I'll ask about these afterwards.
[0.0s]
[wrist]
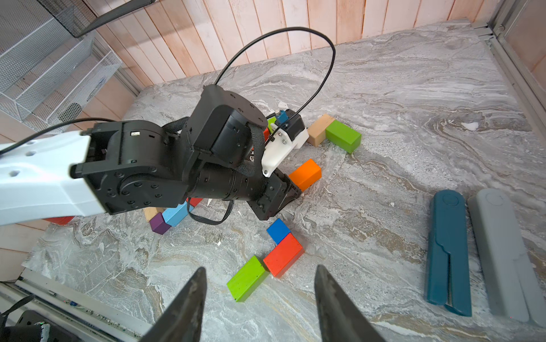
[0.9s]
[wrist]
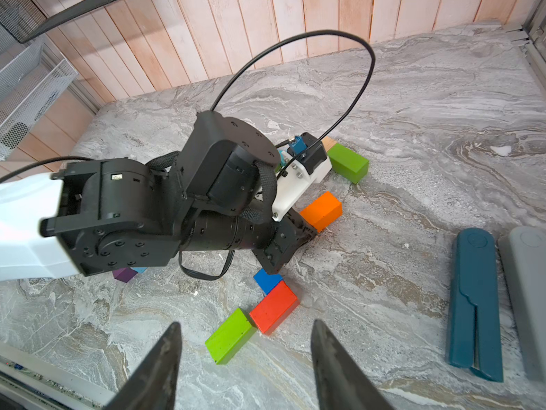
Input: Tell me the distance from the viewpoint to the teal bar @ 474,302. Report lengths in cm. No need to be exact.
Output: 26
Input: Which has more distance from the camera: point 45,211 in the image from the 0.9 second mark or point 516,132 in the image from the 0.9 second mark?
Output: point 516,132 in the image from the 0.9 second mark
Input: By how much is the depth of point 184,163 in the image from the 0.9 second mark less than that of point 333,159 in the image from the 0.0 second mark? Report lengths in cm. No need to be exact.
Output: 20
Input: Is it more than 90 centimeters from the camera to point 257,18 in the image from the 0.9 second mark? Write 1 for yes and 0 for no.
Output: 0
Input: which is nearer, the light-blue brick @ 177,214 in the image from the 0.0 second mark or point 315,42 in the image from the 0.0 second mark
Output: light-blue brick @ 177,214 in the image from the 0.0 second mark
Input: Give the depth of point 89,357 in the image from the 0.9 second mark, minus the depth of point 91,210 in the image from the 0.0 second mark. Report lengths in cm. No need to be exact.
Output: 17
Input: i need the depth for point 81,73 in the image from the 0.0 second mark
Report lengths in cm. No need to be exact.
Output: 64
